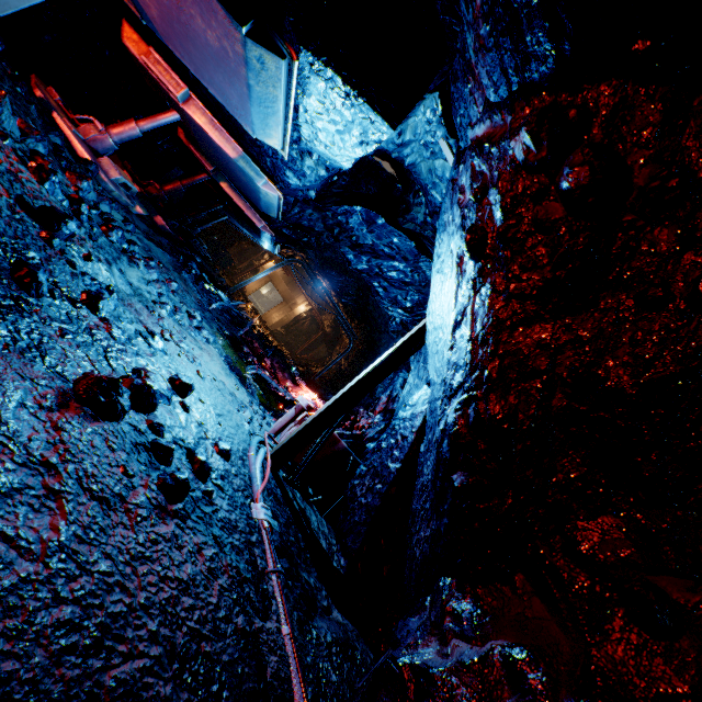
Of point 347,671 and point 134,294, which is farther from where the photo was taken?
point 134,294

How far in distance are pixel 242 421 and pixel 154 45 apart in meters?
5.89

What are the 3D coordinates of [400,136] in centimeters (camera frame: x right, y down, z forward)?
(63, -270, 443)

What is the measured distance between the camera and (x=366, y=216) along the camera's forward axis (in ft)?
24.9

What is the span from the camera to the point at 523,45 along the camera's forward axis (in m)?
1.91

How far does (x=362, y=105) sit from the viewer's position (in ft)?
9.72

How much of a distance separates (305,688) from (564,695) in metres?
1.23

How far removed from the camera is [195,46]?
322cm

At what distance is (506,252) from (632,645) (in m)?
1.85

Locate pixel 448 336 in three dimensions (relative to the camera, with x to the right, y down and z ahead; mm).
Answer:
(701, -107, 2533)

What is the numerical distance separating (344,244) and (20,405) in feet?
23.7

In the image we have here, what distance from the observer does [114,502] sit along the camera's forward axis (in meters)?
1.51

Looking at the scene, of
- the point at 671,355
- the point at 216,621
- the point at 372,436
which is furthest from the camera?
the point at 372,436

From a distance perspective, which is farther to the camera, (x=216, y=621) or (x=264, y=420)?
(x=264, y=420)

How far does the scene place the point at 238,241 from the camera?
20828 millimetres

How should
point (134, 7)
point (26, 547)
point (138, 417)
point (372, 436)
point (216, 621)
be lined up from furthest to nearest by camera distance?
1. point (372, 436)
2. point (134, 7)
3. point (138, 417)
4. point (216, 621)
5. point (26, 547)

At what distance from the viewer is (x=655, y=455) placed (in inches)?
58.1

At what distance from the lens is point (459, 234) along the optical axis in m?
2.45

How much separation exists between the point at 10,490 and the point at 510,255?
7.86 ft

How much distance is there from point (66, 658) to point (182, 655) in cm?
49

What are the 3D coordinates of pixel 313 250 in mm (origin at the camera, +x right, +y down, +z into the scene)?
(-1477, -3918, 13703)

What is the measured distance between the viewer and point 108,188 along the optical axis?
525 centimetres

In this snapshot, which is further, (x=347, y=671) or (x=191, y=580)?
(x=347, y=671)
